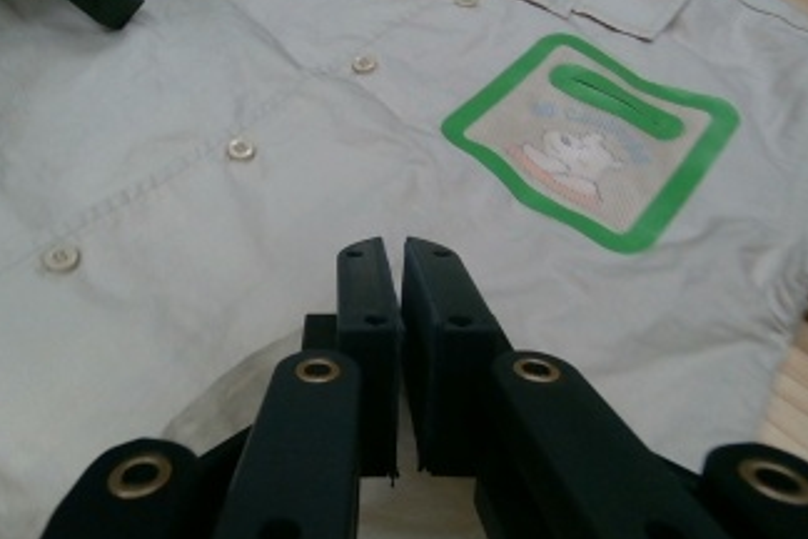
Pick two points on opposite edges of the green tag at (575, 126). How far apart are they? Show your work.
Actual size ≈ 9.3 cm
Endpoints: (490, 82), (693, 188)
Size in the image = √((693 − 490)² + (188 − 82)²) = 229 px
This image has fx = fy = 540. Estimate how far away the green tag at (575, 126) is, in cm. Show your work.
Depth = focal length × actual size / size in the image = 540 × 9.3 / 229 = 21.9 cm
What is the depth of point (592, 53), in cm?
25.3
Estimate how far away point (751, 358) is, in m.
0.169
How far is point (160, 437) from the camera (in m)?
0.151
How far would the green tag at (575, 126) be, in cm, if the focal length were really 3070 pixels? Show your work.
Depth = focal length × actual size / size in the image = 3070 × 9.3 / 229 = 124.7 cm
